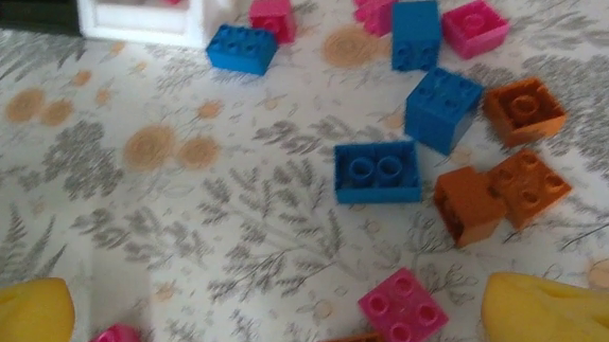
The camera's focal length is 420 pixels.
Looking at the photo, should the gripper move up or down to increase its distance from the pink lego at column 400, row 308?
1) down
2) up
2
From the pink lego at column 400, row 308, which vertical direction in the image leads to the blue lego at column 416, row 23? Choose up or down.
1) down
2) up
2
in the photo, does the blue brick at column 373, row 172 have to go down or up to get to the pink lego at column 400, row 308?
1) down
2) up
1
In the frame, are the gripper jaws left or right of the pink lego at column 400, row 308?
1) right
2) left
2
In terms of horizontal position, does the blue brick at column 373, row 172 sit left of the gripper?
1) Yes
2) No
2
